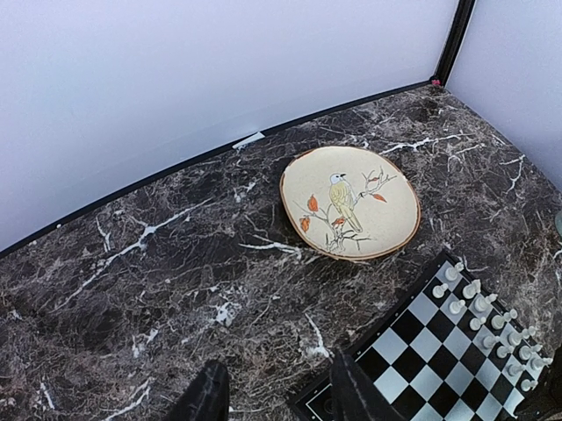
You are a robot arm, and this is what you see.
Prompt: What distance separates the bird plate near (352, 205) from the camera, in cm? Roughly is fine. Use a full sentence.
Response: The bird plate near (352, 205) appears at a camera distance of 41 centimeters.

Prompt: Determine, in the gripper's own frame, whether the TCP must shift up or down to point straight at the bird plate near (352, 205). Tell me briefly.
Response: Go down.

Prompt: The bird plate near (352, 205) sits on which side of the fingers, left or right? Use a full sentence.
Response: With the gripper as reference, the bird plate near (352, 205) sits to the right.

